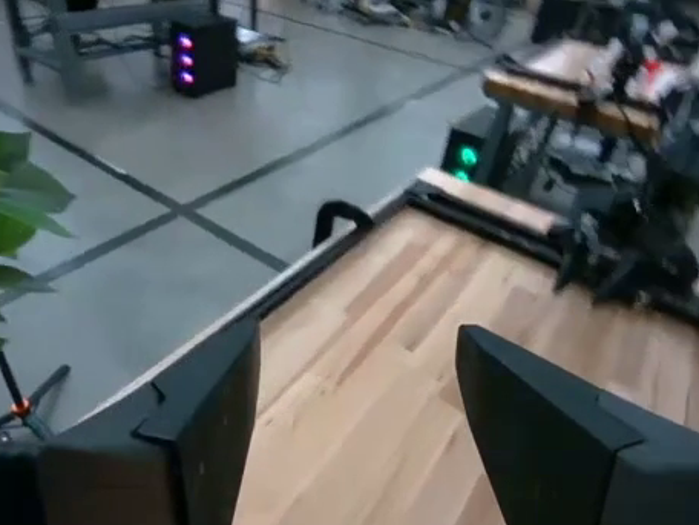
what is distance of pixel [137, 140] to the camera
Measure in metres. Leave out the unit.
2.883

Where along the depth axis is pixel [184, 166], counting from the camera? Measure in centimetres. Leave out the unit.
270.6

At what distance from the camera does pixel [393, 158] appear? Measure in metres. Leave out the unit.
3.117

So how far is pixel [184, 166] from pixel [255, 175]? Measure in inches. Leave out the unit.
15.5

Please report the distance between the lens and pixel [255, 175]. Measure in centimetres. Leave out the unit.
273.9

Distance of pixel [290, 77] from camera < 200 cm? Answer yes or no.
No.

